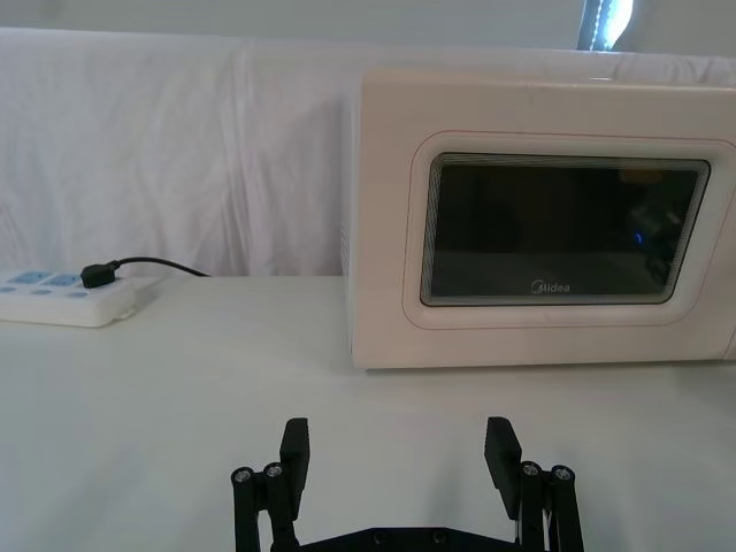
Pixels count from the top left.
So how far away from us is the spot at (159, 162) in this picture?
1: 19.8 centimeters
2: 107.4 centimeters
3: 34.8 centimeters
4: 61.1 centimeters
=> 4
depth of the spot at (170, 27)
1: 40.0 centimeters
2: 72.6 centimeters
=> 2
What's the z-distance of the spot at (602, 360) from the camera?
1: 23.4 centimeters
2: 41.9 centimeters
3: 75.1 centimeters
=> 2
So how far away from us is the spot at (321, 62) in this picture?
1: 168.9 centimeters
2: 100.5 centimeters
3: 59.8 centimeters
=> 3
